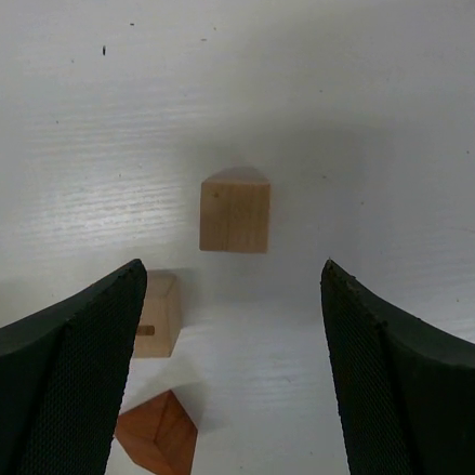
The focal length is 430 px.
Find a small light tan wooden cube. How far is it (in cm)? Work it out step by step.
Location: (159, 326)
Edges: (153, 357), (170, 273)
Apparent size = sqrt((170 - 153)^2 + (357 - 273)^2) = 86 px
True size: about 4.2 cm
Distance from the camera = focal length * true size / apparent size = 430 * 4.2 / 86 = 21.0 cm
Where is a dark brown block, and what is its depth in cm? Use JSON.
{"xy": [157, 434], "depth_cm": 19.9}
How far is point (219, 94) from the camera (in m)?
0.202
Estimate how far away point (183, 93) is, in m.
0.202
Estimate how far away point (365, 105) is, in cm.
20.2
